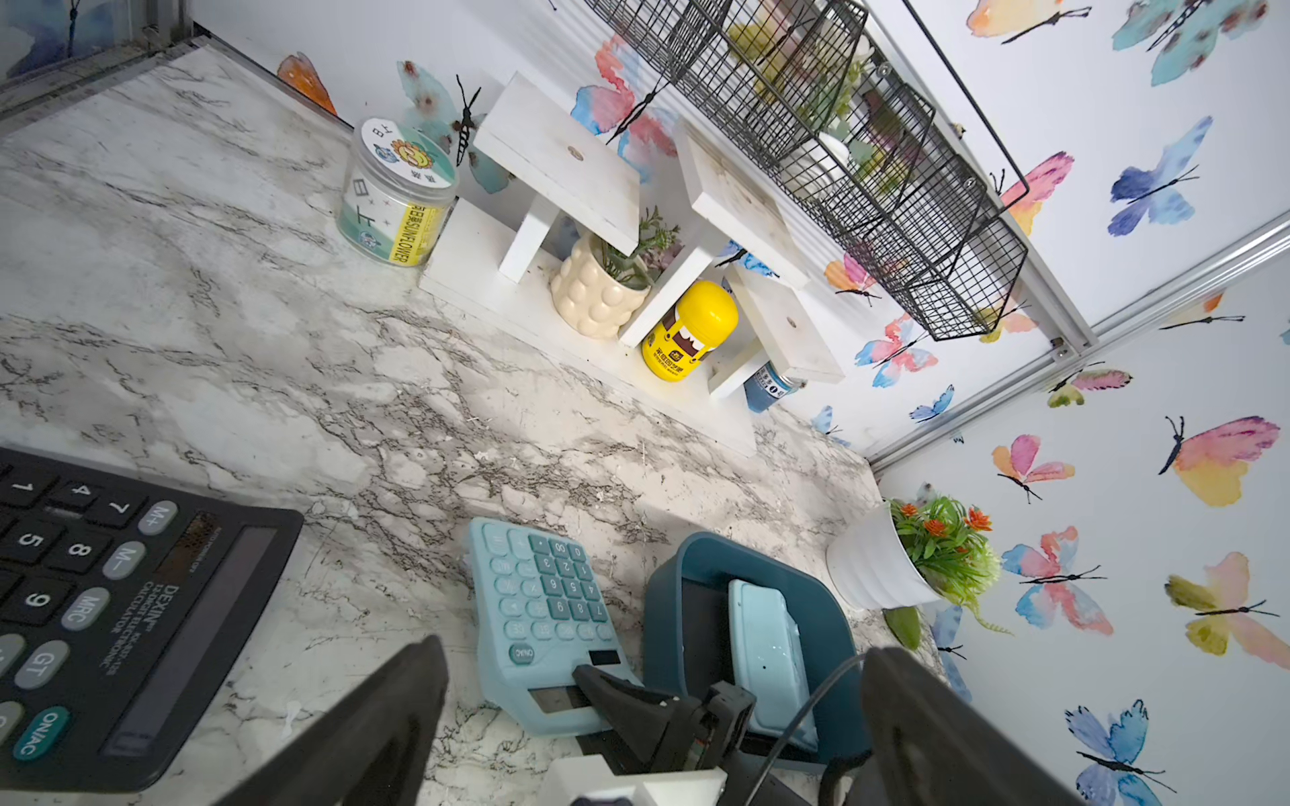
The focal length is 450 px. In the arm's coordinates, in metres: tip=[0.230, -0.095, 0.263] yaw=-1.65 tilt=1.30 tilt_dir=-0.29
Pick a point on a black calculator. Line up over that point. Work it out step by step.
Black calculator: at (141, 569)
Spot straight below the gripper: (359, 789)
Error right in the image ~ -0.132 m
Error up in the image ~ 0.069 m
Image right, in the arm's axes = (cos(yaw), sin(yaw)) = (cos(-1.65), sin(-1.65)) = (-0.079, -0.997)
Image up, in the arm's axes = (-sin(yaw), cos(yaw)) = (0.997, -0.079)
Move = error right * image right + error up * image up = -0.132 * (-0.079, -0.997) + 0.069 * (0.997, -0.079) = (0.079, 0.126) m
Target = tip + move = (0.230, -0.095) + (0.079, 0.126) = (0.309, 0.031) m
Length of the move = sqrt(0.079**2 + 0.126**2) = 0.149 m
Lined up to begin with (within 0.02 m)? 0.149 >= 0.02, so no
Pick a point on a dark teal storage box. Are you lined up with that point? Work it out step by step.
Dark teal storage box: at (709, 561)
Spot straight below the gripper: (359, 789)
Error right in the image ~ 0.237 m
Error up in the image ~ 0.176 m
Image right, in the arm's axes = (cos(yaw), sin(yaw)) = (cos(-1.65), sin(-1.65)) = (-0.079, -0.997)
Image up, in the arm's axes = (-sin(yaw), cos(yaw)) = (0.997, -0.079)
Move = error right * image right + error up * image up = 0.237 * (-0.079, -0.997) + 0.176 * (0.997, -0.079) = (0.157, -0.250) m
Target = tip + move = (0.230, -0.095) + (0.157, -0.250) = (0.387, -0.345) m
Length of the move = sqrt(0.157**2 + (-0.250)**2) = 0.295 m
Lined up (within 0.02 m)? 0.295 >= 0.02, so no
